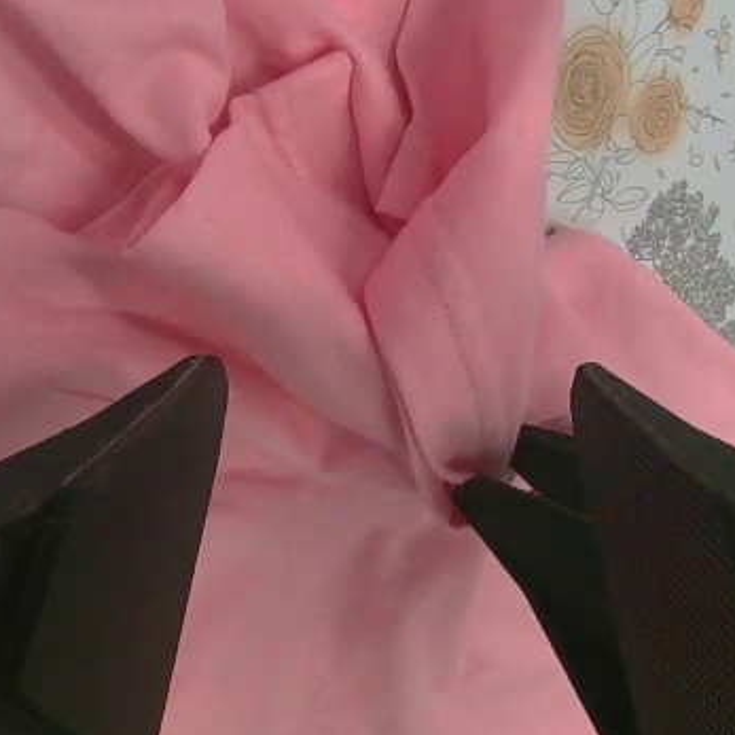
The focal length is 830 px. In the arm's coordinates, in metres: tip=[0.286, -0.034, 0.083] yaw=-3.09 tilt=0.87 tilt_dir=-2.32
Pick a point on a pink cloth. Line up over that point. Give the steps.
Pink cloth: at (149, 62)
Going straight down, the gripper lands at: (294, 327)
Error right in the image ≈ -0.019 m
Error up in the image ≈ 0.053 m
Image right, in the arm's axes = (cos(yaw), sin(yaw)) = (cos(-3.09), sin(-3.09)) = (-0.999, -0.052)
Image up, in the arm's axes = (-sin(yaw), cos(yaw)) = (0.052, -0.999)
Move = error right * image right + error up * image up = -0.019 * (-0.999, -0.052) + 0.053 * (0.052, -0.999) = (0.022, -0.052) m
Goal = tip + move = (0.286, -0.034) + (0.022, -0.052) = (0.308, -0.086) m
Length of the move = sqrt(0.022^2 + (-0.052)^2) = 0.056 m
Lined up before the move (within 0.02 m)? 0.056 >= 0.02, so no
